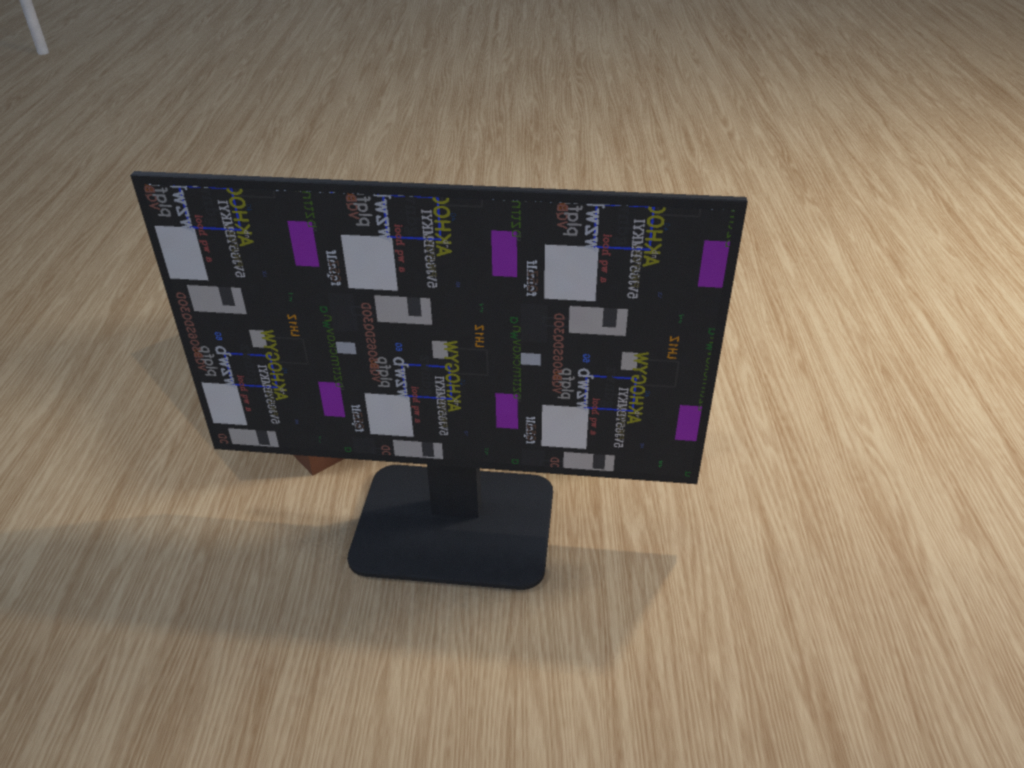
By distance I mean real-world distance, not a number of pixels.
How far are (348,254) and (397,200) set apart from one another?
0.075 meters

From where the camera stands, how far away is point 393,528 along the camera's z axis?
38.59 inches

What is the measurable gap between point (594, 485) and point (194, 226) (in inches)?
21.30

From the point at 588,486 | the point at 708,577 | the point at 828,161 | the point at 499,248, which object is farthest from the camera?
the point at 828,161

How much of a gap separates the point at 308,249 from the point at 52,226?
1043 millimetres

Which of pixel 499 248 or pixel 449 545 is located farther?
pixel 449 545

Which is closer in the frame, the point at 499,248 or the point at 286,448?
the point at 499,248

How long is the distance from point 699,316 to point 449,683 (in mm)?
426

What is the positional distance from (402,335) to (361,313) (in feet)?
0.144

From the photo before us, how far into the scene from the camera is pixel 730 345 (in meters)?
1.267

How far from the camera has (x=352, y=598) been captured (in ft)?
3.008

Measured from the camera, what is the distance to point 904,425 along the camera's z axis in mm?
1125

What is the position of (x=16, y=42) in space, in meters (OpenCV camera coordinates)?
(-1.396, -0.962, 2.421)

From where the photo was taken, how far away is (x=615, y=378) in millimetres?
830

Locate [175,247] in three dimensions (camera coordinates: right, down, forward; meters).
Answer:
(-0.310, -0.126, 0.793)

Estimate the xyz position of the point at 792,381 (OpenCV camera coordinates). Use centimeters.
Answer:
(39.2, -0.3, 119.9)

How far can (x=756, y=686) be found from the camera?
2.728 ft

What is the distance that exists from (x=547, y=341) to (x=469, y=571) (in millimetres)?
283

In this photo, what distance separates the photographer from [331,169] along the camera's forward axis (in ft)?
5.745

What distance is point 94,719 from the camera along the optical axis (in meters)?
0.810

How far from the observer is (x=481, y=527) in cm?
98.0

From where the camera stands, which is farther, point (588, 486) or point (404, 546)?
point (588, 486)

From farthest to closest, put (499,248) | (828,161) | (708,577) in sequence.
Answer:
(828,161) → (708,577) → (499,248)
